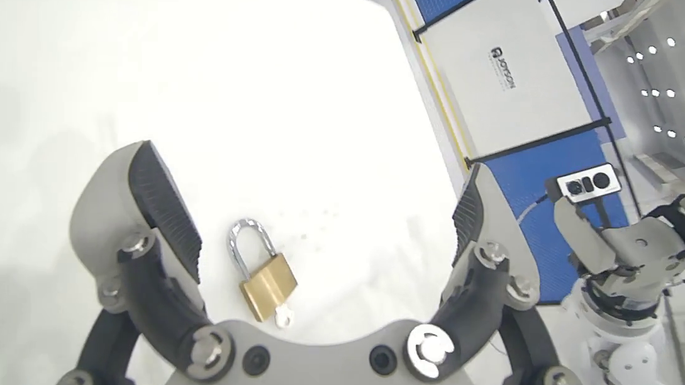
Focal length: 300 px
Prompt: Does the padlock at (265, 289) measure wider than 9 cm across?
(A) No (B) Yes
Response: A

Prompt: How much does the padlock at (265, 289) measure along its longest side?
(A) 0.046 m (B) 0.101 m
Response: B

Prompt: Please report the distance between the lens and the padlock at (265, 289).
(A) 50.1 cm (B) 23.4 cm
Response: B

